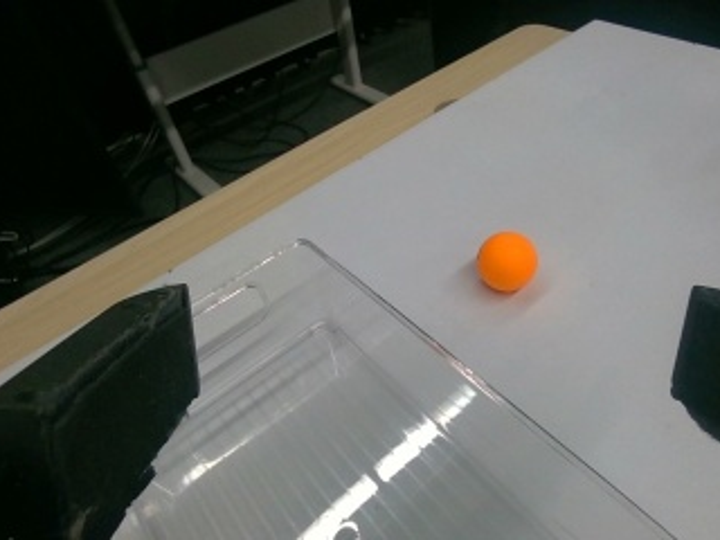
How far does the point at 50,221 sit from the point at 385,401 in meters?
1.74

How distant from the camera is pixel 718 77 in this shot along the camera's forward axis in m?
0.48

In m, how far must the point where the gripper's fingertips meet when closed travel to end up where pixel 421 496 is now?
0.18

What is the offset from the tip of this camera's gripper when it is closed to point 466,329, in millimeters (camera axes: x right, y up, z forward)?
(55, -32, 210)

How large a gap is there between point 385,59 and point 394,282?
212.6cm

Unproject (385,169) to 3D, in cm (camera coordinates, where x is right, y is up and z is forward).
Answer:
(2.5, 9.3, 45.6)

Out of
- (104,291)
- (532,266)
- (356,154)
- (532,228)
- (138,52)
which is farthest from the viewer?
(138,52)

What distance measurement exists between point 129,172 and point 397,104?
5.062 ft

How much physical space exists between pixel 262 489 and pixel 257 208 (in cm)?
27.8

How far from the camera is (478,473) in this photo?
0.26 meters

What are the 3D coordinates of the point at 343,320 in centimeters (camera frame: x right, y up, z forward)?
(-1.1, -3.5, 34.3)

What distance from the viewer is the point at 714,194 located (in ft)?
1.22

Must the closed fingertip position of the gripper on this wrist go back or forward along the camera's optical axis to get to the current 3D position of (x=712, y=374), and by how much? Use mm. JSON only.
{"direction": "back", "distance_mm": 37}

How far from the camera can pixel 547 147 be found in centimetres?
44.6

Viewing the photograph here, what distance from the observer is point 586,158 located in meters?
0.43

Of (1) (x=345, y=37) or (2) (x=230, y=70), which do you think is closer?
(2) (x=230, y=70)

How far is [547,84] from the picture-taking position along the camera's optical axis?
52.3 cm

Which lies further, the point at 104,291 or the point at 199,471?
the point at 104,291

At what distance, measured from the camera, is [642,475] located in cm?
24.4

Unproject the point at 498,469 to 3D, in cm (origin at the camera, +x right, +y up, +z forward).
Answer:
(7.5, -10.7, 25.8)

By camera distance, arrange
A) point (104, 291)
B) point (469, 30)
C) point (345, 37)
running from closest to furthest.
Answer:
point (104, 291), point (469, 30), point (345, 37)

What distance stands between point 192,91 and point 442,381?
1640mm

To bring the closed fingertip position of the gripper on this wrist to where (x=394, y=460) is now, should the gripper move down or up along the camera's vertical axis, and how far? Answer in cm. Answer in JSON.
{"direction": "down", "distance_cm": 9.8}

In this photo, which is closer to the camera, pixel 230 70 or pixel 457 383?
pixel 457 383

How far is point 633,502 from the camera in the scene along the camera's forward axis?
0.23m

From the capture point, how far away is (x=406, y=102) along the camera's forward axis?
1.878ft

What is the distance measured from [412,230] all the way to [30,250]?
1636 millimetres
